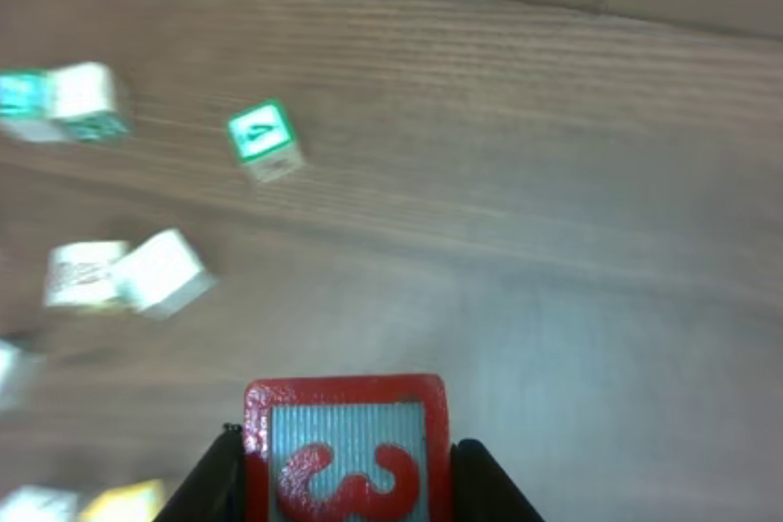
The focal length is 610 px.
Give the depth of the plain cube at pixel (x=267, y=149) relative to the camera. Answer in mm.
320 mm
Before I do anything, I need to know how wide the plain cube at pixel (x=267, y=149) is. Answer in mm.
32 mm
How far should the jaws open to grab the pale wooden cube at pixel (x=162, y=278) in mm?
41 mm
What distance separates the pale wooden cube at pixel (x=162, y=278) from the red-edged wooden cube at pixel (x=346, y=434) in mm?
241 mm
